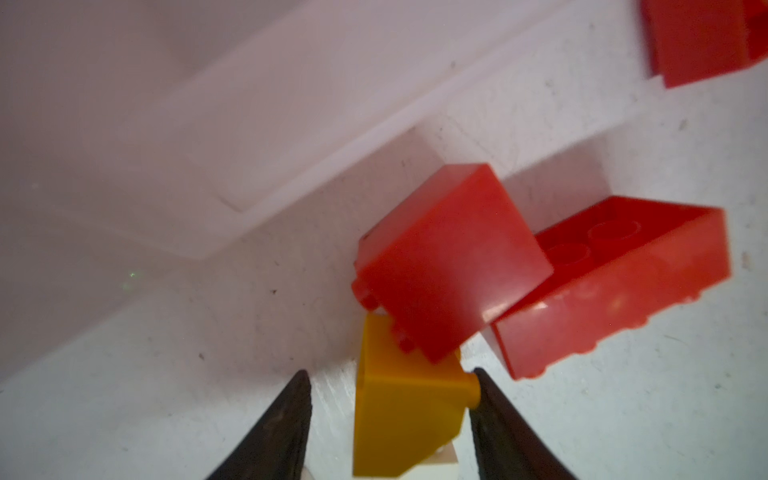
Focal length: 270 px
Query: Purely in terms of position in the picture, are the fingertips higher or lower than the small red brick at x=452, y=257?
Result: The fingertips are lower in the picture.
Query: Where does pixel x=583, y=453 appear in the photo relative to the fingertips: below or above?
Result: Pixel x=583, y=453 appears below the fingertips in the photo.
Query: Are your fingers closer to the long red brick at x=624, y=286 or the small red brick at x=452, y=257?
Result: It's the small red brick.
